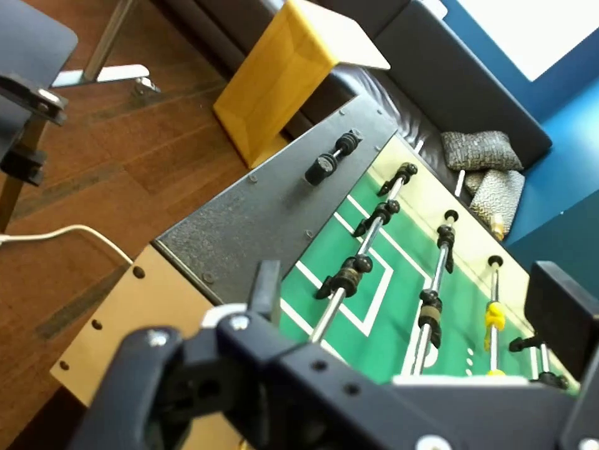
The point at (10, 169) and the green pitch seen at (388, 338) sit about 0.6 meters from each other.
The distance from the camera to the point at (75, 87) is 1.8 meters.
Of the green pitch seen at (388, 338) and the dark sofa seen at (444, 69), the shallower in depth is the green pitch.
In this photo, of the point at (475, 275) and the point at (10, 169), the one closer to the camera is the point at (10, 169).
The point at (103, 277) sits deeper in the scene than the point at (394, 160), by 0.4 meters.
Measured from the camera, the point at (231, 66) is 2.5 meters away.
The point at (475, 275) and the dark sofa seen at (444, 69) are 2.1 meters apart.
